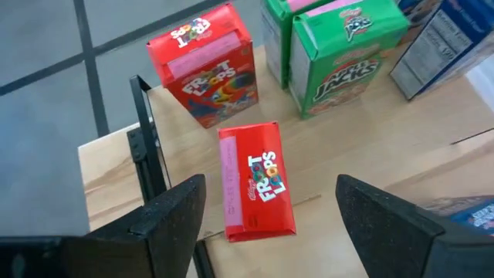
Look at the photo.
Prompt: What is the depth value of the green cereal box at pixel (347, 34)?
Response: 17.1 cm

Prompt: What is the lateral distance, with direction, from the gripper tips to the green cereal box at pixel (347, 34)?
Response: right: 5.7 cm

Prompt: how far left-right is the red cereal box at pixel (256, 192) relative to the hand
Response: left: 0.6 cm

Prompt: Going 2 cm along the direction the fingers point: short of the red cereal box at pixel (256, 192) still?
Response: yes

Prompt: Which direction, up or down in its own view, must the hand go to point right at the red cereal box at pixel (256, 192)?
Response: down

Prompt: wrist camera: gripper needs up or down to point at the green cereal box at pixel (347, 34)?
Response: up

